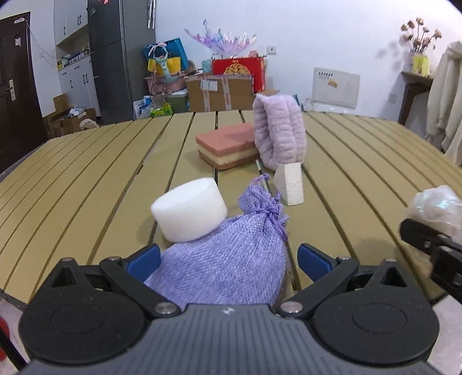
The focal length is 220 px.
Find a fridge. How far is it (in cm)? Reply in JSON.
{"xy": [121, 58], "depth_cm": 153.8}
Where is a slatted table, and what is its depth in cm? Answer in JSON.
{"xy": [361, 179], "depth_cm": 26.1}
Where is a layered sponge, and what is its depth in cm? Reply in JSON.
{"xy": [228, 147], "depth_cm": 27.0}
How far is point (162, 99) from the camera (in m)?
1.872
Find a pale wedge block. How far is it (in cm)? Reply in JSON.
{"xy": [290, 185], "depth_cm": 22.0}
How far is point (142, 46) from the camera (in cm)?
168.8
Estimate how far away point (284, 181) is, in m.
0.222
